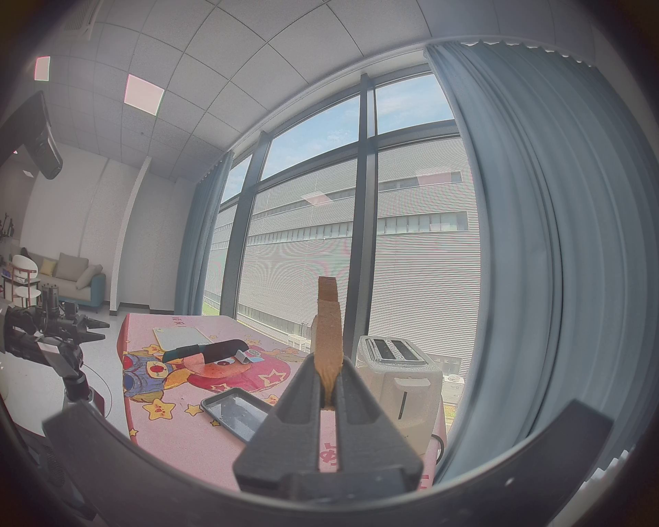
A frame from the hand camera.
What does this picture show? It shows a robot gripper holding a brownish piece over a table with a pink cartoon cloth, in a room with large curtained windows.
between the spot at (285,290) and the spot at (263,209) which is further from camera the spot at (263,209)
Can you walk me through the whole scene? A dark gripper holds a brownish piece upright above a table with a pink cartoon-patterned cloth, where a dark tray and a pale boxy appliance also sit. Behind it are tall windows with blue-grey curtains, looking out on a large ribbed building. Off to the left are other robot equipment, a sofa and a white chair.
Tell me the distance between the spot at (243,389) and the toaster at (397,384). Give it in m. 0.36 metres
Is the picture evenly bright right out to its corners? No, the corners fall off into dark shadow around the round fisheye view.
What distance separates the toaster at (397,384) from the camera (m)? 0.20 metres
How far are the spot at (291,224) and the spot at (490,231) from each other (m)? 1.30 metres
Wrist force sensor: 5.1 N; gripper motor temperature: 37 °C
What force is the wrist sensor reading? 5.1 N
